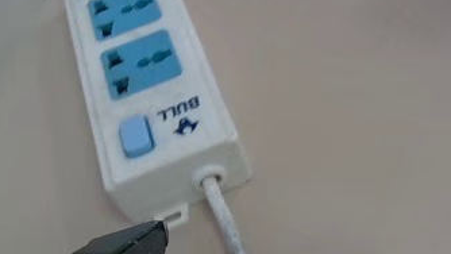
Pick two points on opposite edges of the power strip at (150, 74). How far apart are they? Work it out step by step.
Real size ≈ 5.5 cm
Endpoints: (85, 100), (204, 54)
Size in the image = √((204 − 85)² + (100 − 54)²) = 128 px
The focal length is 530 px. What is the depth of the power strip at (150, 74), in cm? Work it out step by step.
Distance = focal length × real size ÷ size in the image = 530 × 5.5 ÷ 128 = 22.8 cm
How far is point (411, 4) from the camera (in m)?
0.277
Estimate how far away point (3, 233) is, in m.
0.246
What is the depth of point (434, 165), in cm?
22.9
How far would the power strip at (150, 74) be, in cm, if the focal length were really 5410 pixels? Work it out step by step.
Distance = focal length × real size ÷ size in the image = 5410 × 5.5 ÷ 128 = 232.5 cm
